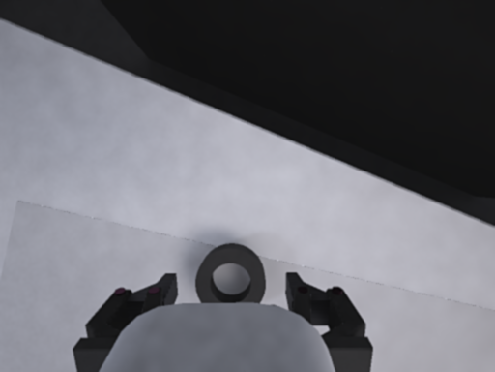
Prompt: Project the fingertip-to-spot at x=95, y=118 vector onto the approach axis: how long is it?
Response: 12.0 cm.

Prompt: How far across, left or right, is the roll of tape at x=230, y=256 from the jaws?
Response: 0.5 cm to the left.

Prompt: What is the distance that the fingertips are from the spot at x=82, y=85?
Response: 20.9 cm.

